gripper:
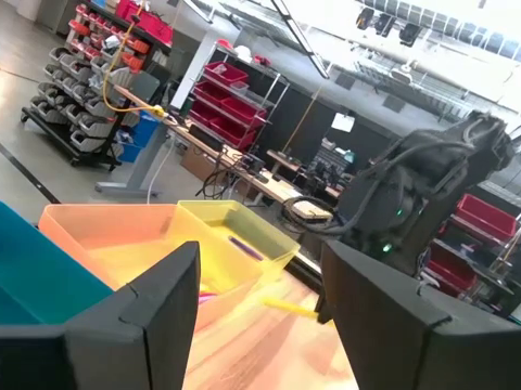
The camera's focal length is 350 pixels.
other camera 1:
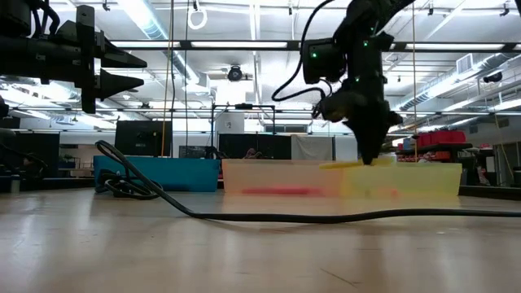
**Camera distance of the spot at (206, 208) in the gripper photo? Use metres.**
around 0.70 m

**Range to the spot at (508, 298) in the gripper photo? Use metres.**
around 3.60 m

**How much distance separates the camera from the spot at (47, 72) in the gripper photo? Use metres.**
around 2.97 m

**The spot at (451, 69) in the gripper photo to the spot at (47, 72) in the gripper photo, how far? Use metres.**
around 4.34 m

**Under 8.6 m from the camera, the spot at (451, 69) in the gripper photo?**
yes

